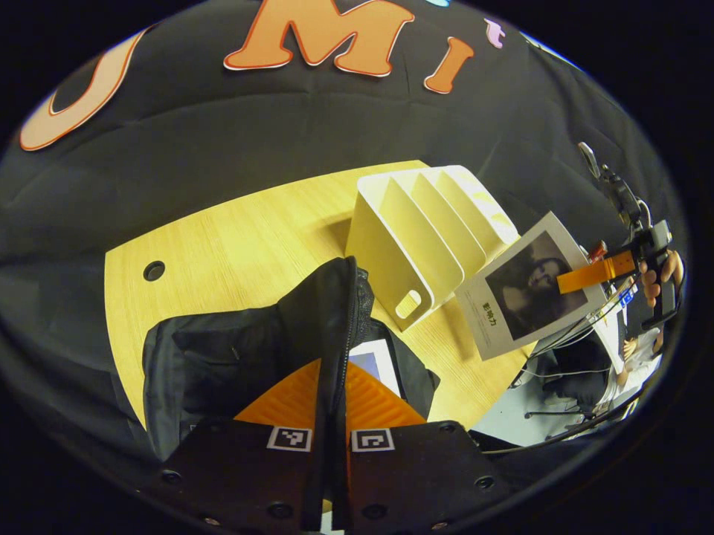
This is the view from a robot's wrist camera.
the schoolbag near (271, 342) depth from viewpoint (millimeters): 317
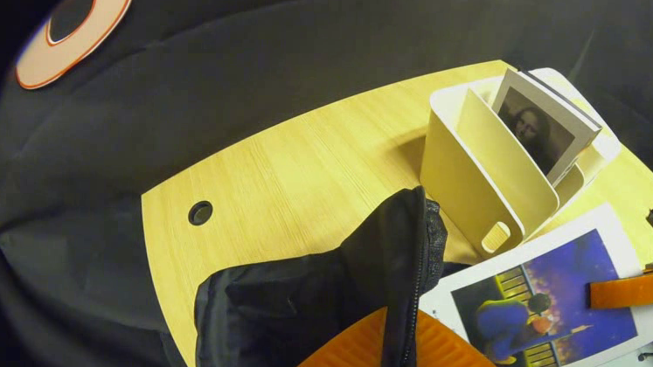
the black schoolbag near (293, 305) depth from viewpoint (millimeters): 333
